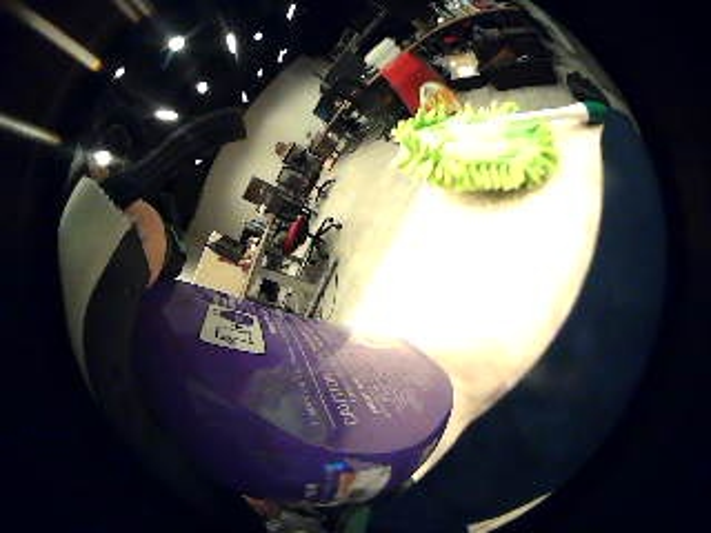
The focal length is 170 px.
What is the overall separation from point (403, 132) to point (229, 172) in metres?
5.153

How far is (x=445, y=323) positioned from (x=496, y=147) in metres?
0.169

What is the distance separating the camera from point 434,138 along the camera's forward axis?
0.453 feet

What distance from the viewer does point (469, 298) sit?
12.7 cm

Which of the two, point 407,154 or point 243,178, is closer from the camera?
point 407,154

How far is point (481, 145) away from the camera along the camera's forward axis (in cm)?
11.4

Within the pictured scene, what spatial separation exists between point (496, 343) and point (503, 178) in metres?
0.136

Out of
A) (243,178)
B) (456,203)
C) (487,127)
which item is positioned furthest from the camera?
(243,178)

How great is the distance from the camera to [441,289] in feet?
0.504

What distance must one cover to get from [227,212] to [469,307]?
209.31 inches

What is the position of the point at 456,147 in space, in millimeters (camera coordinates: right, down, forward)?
(91, -104, 127)

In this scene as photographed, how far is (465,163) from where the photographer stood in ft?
0.414

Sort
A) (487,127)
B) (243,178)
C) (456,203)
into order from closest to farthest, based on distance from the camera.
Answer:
(487,127), (456,203), (243,178)

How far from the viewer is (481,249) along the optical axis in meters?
0.133

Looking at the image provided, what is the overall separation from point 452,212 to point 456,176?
46 mm

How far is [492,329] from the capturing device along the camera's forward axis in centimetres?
10.1

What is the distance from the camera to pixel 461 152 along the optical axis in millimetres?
125

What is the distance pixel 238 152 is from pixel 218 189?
1134mm

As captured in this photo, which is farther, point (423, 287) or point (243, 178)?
point (243, 178)

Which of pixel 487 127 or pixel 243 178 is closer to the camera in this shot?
pixel 487 127

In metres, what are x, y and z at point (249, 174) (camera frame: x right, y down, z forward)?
(-2.883, -2.151, 3.561)

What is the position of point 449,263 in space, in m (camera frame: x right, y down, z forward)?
(0.089, 0.006, 0.156)

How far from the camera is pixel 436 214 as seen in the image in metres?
0.191
